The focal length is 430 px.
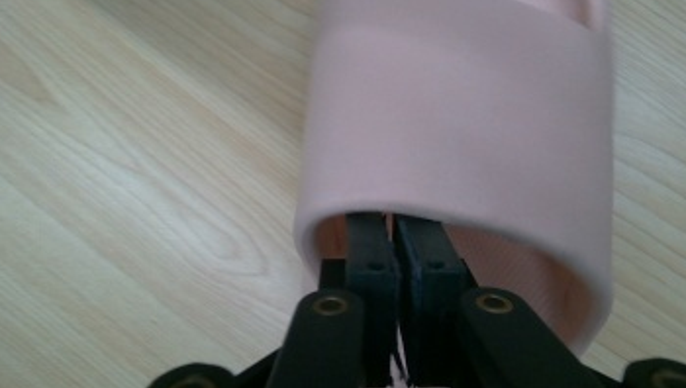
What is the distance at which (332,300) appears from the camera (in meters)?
0.073

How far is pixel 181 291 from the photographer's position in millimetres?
176

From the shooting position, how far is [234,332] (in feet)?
0.567

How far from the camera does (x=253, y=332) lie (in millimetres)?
172

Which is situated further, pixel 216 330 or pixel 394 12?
pixel 216 330

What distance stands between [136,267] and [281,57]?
4.17 inches

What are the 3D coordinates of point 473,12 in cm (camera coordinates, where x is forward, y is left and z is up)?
(13.3, -4.1, 5.7)

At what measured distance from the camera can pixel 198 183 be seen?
0.583 feet

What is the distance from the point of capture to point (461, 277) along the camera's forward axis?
0.246 ft

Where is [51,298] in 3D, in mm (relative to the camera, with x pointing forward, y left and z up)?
(180, 123, -44)

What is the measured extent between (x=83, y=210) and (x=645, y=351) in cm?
23.4

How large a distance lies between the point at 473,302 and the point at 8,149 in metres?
0.206

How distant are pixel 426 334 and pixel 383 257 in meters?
0.016

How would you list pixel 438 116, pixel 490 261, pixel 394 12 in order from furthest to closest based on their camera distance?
pixel 490 261 > pixel 394 12 > pixel 438 116

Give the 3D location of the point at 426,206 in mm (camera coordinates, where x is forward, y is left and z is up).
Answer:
(94, -18, -3)

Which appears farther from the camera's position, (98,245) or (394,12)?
(98,245)

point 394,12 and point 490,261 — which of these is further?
point 490,261

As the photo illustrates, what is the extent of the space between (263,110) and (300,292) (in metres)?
0.076

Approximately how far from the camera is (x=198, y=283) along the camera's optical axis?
0.175 m

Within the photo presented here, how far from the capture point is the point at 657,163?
0.533 feet

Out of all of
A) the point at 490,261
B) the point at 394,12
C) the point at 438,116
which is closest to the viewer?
the point at 438,116

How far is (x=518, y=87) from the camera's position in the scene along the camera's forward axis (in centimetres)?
13.0

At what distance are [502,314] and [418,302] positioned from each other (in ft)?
0.048
